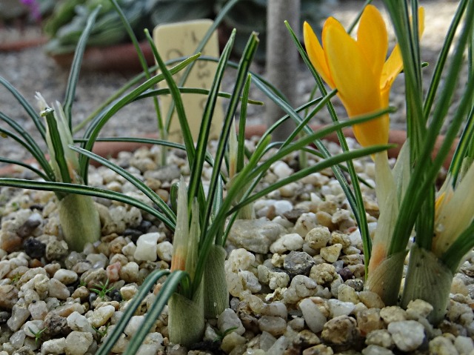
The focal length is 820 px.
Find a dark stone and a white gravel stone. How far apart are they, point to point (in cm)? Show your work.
Dark stone: pixel (298, 263), depth ≈ 22.9 cm
White gravel stone: pixel (255, 234), depth ≈ 24.7 cm
Offset in the image plane ≈ 1.4 cm
Depth offset = 24.7 − 22.9 = 1.8 cm
Distance = √(offset in the image plane² + depth offset²) = √(1.4² + 1.8²) = 2.3 cm
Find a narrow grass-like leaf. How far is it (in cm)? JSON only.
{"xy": [221, 153], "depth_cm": 19.5}
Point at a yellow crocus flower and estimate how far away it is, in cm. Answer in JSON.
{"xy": [358, 69], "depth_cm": 19.1}
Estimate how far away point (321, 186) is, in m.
0.297
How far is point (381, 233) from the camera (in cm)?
20.1
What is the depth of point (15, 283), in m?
0.243
